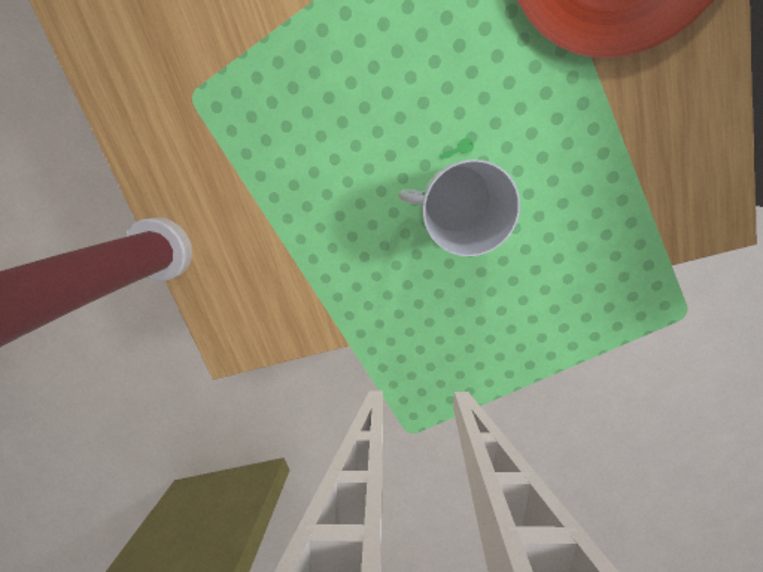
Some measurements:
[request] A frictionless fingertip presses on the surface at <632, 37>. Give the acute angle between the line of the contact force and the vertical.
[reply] approximately 17 degrees
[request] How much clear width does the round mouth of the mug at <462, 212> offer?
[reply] approximately 9 cm
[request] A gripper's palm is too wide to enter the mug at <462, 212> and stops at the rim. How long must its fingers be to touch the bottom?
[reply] approximately 12 cm
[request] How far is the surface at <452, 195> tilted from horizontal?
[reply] approximately 0 degrees
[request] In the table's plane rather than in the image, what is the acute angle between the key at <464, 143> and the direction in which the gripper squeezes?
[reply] approximately 23 degrees
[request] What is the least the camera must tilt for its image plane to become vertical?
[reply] approximately 72 degrees
